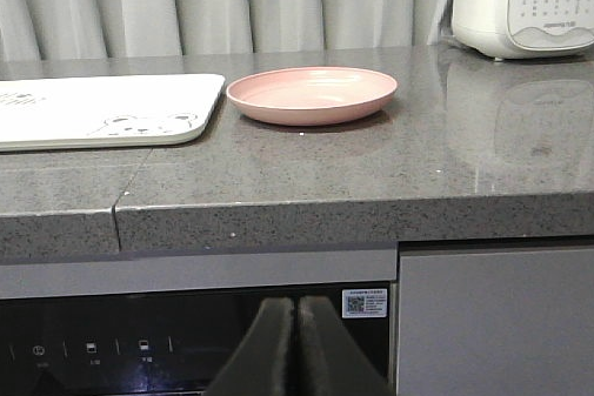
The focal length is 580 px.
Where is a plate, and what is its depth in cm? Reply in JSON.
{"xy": [304, 95], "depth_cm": 74.4}
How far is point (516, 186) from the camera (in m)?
0.468
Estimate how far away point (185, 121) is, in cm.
65.3
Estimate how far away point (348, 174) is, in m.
0.505
